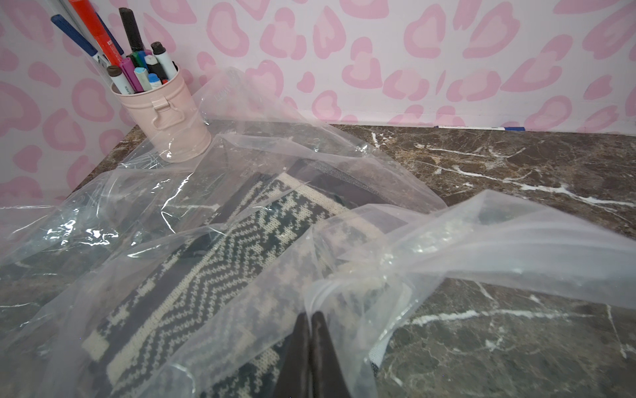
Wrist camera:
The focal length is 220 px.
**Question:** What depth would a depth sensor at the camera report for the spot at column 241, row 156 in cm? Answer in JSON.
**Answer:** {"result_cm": 38.1}

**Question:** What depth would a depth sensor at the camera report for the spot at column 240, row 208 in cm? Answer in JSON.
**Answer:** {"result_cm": 25.8}

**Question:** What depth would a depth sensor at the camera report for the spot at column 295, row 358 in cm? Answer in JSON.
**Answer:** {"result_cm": 7.0}

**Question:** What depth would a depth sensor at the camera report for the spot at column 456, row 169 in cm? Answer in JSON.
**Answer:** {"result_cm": 33.4}

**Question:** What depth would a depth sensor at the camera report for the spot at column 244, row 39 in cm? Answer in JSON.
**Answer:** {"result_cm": 37.5}

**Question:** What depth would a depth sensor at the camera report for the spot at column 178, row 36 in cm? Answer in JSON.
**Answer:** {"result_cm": 38.8}

